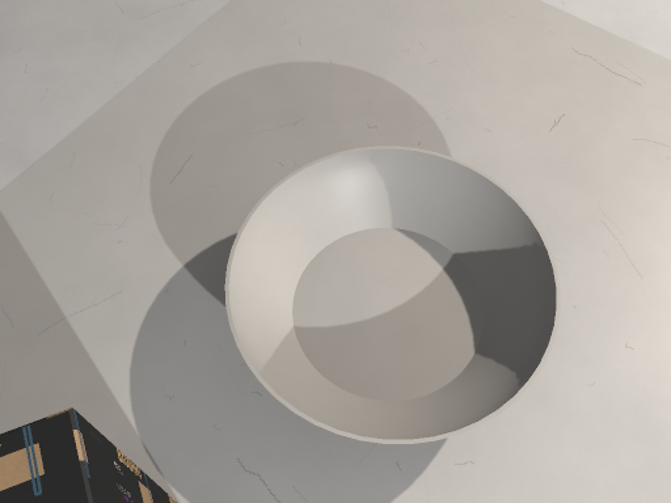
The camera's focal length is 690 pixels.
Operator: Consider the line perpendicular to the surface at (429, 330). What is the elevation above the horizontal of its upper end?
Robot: Approximately 90°
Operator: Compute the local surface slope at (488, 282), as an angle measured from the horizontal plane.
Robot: Approximately 42°
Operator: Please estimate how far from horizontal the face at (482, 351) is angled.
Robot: Approximately 40°
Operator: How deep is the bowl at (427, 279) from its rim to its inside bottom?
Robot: Approximately 0.03 metres
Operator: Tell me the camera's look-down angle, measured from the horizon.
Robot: Approximately 60°
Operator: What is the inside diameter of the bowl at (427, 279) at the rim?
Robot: Approximately 0.14 metres
